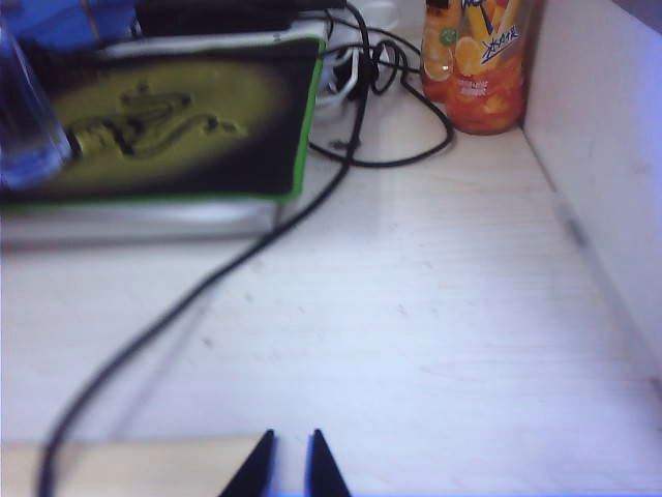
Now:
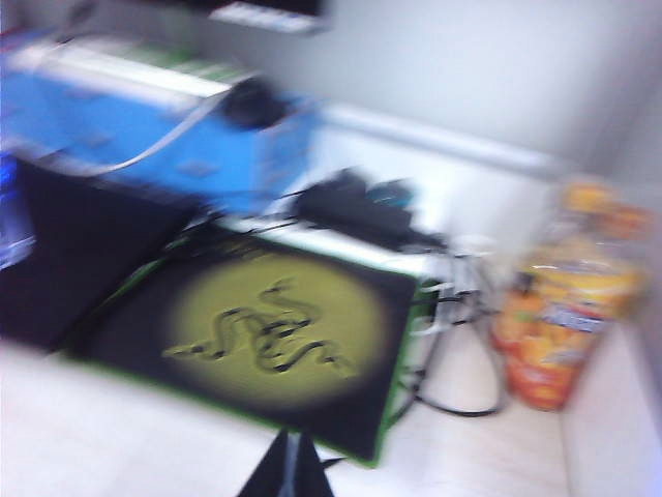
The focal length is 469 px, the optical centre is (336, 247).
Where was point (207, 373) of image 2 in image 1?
[54, 181]
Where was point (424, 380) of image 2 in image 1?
[357, 148]
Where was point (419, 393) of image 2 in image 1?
[354, 158]
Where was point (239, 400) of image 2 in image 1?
[102, 191]
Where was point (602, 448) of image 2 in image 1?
[574, 109]
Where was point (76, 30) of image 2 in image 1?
out of view
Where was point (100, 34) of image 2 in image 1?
out of view
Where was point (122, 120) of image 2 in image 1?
out of view
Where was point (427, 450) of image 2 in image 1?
[377, 203]
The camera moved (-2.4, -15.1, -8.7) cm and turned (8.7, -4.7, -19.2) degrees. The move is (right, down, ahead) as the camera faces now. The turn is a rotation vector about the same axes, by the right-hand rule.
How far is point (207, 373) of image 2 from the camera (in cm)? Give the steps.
Match in image 1: (54, 181)
Lens distortion: small
Corrected for the turn = (54, 181) rotated by (-8.7, 4.7, 19.2) degrees = (132, 176)
Shift in y = 176 - 373 = -197 px
Pixels from centre = 176 - 247 = -71 px
Depth = (focal length * move down - pixels from centre * move ahead) / shift = (469 * (-15.1) - (-71) * (-8.7)) / (-197) = (-7081.9 - 617.7) / (-197) = -7699.6 / (-197) = 39.1 cm
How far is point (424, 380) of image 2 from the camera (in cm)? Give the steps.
Match in image 1: (357, 148)
Lens distortion: small
Corrected for the turn = (357, 148) rotated by (-8.7, 4.7, 19.2) degrees = (414, 237)
Shift in y = 237 - 380 = -143 px
Pixels from centre = 237 - 247 = -10 px
Depth = (focal length * move down - pixels from centre * move ahead) / shift = (469 * (-15.1) - (-10) * (-8.7)) / (-143) = (-7081.9 - 87) / (-143) = -7168.9 / (-143) = 50.1 cm
